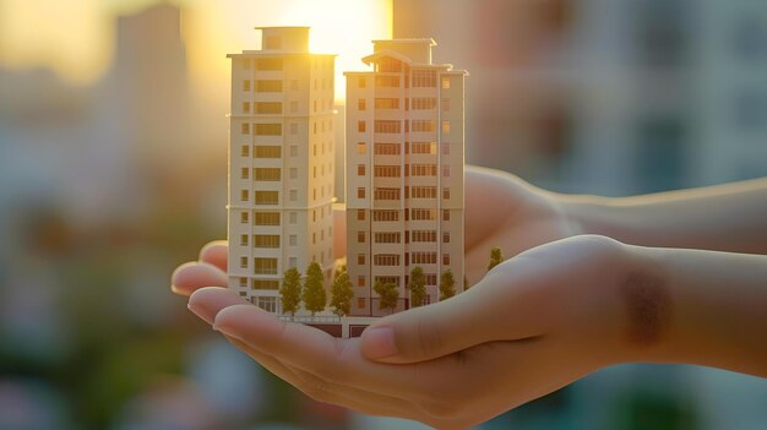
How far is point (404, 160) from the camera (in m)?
0.91
